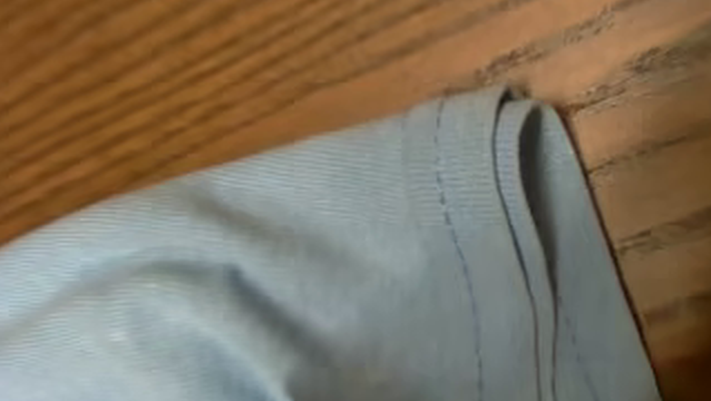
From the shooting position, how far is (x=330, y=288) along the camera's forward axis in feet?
0.402

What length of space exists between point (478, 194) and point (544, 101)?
17mm

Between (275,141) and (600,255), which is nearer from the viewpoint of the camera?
(600,255)

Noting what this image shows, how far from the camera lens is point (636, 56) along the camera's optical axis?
9.9 cm

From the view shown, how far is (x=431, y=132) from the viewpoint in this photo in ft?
0.368

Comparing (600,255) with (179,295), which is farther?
(179,295)

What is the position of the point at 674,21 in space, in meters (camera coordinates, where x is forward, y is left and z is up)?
(0.097, -0.045, 0.025)

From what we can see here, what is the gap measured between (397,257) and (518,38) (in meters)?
0.039

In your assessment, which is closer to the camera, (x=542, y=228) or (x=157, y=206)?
(x=542, y=228)

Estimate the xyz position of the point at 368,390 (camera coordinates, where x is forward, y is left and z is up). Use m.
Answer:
(0.120, -0.003, -0.032)

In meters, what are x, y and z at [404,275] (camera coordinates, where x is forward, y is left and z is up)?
(0.117, -0.008, -0.012)

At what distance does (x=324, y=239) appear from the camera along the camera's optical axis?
0.122 m

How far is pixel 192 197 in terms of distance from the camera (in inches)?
5.21

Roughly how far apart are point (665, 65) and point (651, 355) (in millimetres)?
42

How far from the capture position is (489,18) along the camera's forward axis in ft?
0.354

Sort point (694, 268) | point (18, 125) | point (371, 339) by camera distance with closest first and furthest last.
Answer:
point (694, 268) → point (371, 339) → point (18, 125)

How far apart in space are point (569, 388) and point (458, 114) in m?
0.045

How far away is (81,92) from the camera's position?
14.3 centimetres

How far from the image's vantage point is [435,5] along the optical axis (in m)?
0.111

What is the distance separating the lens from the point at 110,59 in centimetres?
14.0

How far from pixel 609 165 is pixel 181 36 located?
0.078 meters

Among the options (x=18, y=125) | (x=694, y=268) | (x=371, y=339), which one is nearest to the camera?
(x=694, y=268)

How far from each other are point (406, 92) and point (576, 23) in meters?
0.028
